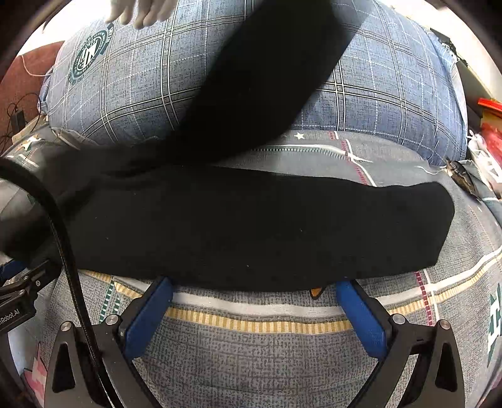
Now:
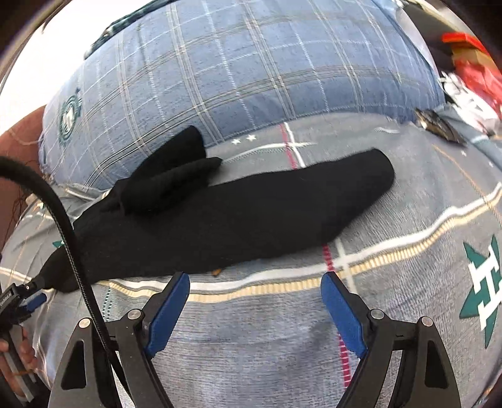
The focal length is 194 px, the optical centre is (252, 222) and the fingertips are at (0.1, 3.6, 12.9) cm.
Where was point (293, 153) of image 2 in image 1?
[358, 166]
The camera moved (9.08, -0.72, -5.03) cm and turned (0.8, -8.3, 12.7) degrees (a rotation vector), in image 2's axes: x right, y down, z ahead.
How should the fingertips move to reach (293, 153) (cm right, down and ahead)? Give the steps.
In image 1: (358, 166)
Lens distortion: too large to triangulate
Estimated depth ≈ 24.5 cm
Right of the camera ≈ 5.6 cm
Down from the camera ≈ -9.3 cm
Offset = (right, down, depth) - fingertips = (5.6, -9.3, 24.5) - (0.1, 3.6, 12.9) = (5.5, -12.9, 11.6) cm
Would the fingertips close on that exact spot? no
